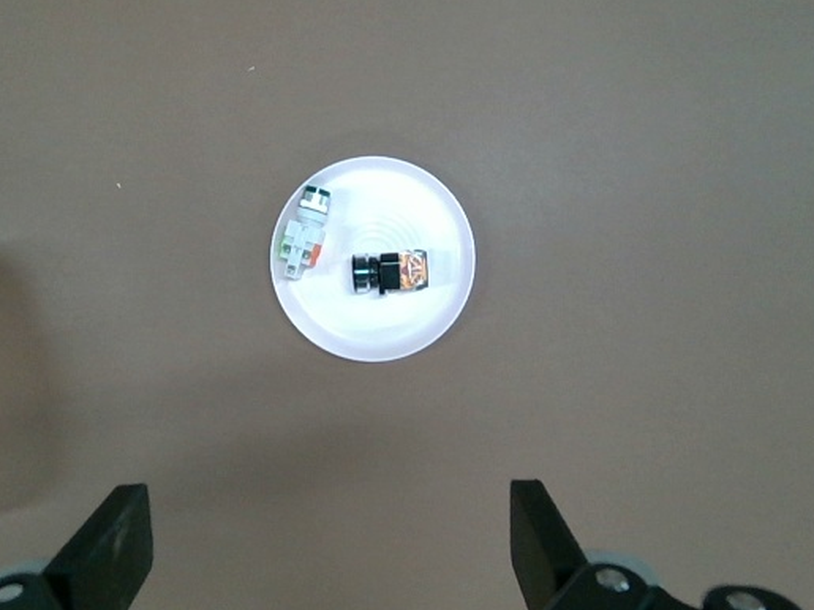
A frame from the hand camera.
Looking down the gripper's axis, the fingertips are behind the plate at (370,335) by 39.7cm.
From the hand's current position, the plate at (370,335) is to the right.
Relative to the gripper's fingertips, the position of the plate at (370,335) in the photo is higher.
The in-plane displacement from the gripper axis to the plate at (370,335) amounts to 1.5cm right and 4.6cm down.
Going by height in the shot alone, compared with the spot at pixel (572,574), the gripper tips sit higher.
